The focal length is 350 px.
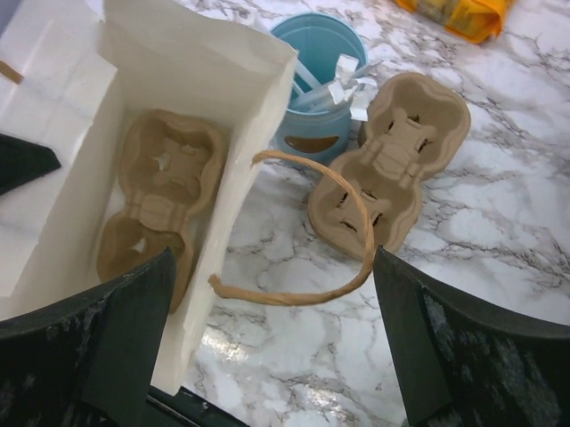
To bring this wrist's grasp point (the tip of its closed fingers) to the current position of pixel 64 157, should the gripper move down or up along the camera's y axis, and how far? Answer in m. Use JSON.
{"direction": "up", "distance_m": 0.055}

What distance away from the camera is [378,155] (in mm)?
371

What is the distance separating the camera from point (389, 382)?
40.6 centimetres

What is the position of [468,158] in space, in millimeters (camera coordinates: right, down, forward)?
(235, -73, 450)

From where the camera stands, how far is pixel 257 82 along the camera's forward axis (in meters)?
0.221

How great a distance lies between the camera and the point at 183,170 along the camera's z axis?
0.264 metres

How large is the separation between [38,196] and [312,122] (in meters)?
0.220

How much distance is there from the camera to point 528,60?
0.471 m

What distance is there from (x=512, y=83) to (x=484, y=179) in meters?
0.144

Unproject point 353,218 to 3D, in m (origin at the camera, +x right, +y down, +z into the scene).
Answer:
(0.075, 0.003, 0.399)

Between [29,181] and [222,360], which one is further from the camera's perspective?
[222,360]

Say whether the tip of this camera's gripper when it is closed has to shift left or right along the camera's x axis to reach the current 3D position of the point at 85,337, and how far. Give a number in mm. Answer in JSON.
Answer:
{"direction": "left", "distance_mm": 42}

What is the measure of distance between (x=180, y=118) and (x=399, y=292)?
0.206m

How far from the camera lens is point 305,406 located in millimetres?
407

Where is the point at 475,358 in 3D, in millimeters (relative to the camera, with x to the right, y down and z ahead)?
(38, 29, 70)

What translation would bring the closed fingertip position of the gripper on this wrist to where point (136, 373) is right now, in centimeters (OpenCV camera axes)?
(-4.2, 3.1, -3.8)

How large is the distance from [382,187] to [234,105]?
0.676ft

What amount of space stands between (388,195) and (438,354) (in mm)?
320

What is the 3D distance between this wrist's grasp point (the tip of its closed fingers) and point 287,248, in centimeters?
29.5

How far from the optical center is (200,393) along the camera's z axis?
41.6 centimetres

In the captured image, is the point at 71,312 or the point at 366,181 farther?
the point at 366,181

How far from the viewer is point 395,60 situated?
0.483 m

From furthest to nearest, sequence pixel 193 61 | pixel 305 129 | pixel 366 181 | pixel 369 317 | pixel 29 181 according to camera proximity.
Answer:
1. pixel 369 317
2. pixel 366 181
3. pixel 305 129
4. pixel 193 61
5. pixel 29 181

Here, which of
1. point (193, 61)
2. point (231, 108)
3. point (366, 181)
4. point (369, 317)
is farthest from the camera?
point (369, 317)

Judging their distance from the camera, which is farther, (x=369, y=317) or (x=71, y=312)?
(x=369, y=317)

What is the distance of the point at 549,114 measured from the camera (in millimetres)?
455

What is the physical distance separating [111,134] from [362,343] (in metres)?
0.346
